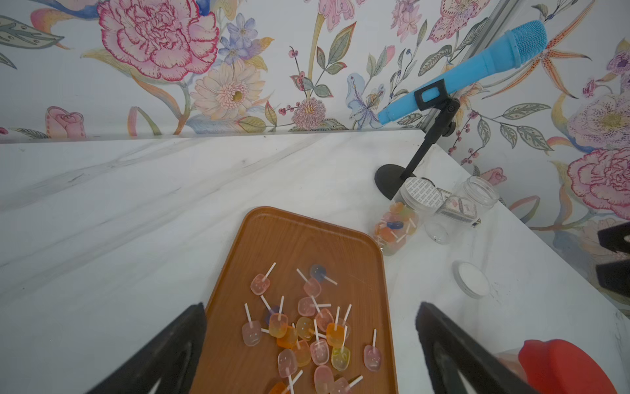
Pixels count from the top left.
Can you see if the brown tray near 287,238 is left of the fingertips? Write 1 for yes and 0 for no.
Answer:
1
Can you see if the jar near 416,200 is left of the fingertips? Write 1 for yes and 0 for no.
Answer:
0
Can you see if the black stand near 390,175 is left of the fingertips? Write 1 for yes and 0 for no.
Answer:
0
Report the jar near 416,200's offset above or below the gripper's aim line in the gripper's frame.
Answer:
4.9 centimetres down
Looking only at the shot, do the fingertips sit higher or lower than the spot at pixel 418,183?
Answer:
lower
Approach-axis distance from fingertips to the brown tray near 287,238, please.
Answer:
20.6 centimetres
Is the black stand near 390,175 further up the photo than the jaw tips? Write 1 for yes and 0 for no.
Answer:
1
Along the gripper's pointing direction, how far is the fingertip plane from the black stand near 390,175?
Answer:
38.3 centimetres
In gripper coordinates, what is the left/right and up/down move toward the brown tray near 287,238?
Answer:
3.7 centimetres to the left, then 12.1 centimetres down
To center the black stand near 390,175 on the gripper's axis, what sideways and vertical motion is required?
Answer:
17.2 centimetres to the right, then 10.0 centimetres down
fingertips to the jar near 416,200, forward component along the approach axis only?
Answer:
18.6 centimetres
